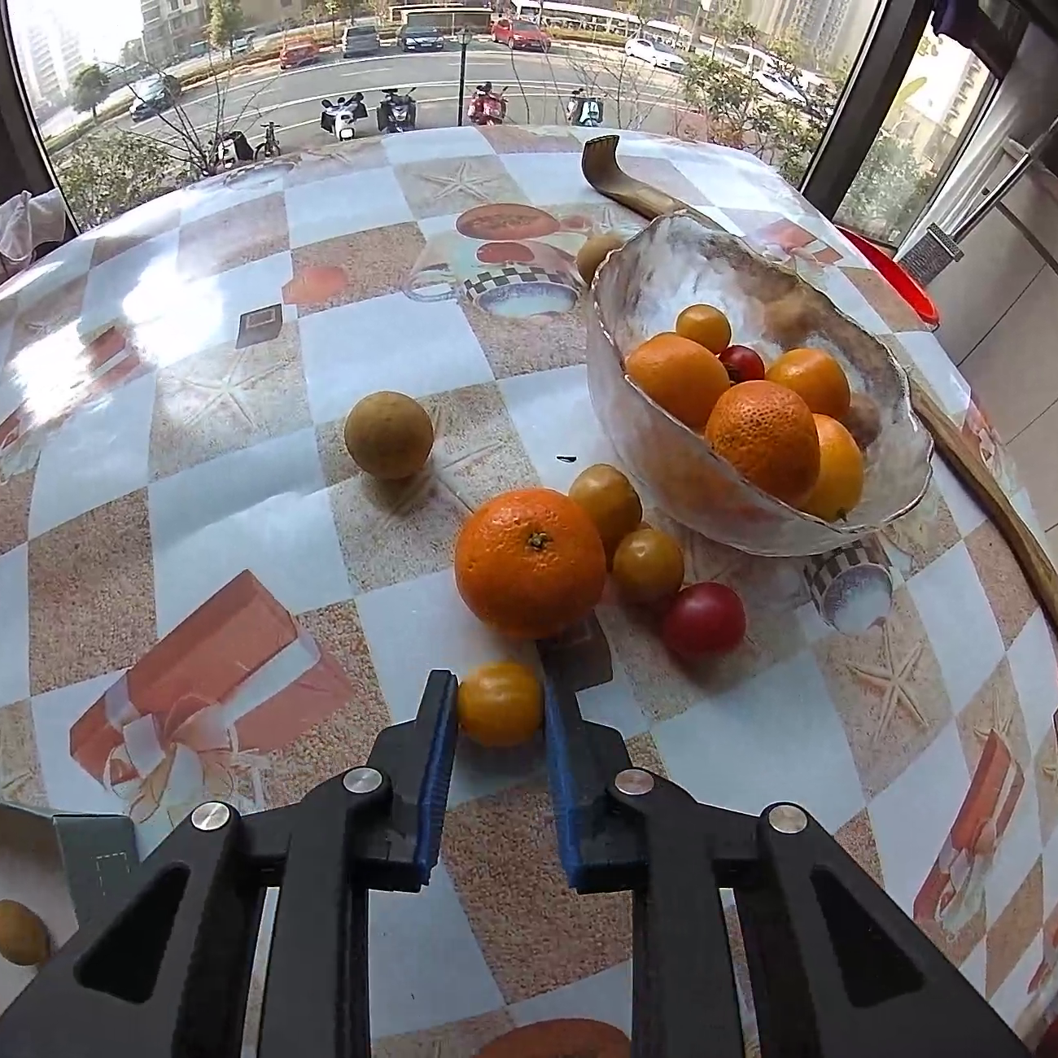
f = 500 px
Determine whether the brown round fruit is wider than 2 inches. Yes or no?
No.
I need the actual distance from the red tomato @ <705, 620> to the wooden scoop @ <625, 184>, not the on-screen one.
Roughly 10.6 inches.
Depth reading at the small yellow tomato @ <500, 704>?
Roughly 4.4 inches.
I want to know how far the red tomato @ <705, 620> is from the camera.
Roughly 5.0 inches.
